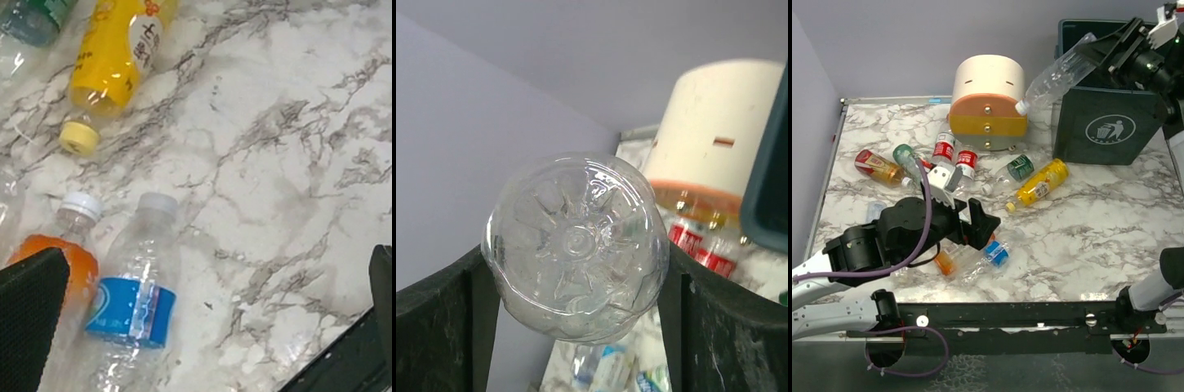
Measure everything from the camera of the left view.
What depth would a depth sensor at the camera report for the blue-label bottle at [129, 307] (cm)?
About 37.7 centimeters.
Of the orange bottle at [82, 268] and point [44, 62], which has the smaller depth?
The orange bottle at [82, 268].
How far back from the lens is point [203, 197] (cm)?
About 49.4 centimeters.
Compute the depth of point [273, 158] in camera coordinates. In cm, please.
About 52.9 centimeters.
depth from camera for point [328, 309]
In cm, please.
About 48.8 centimeters.
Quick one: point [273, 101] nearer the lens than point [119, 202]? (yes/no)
No.
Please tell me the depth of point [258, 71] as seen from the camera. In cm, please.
About 56.3 centimeters.
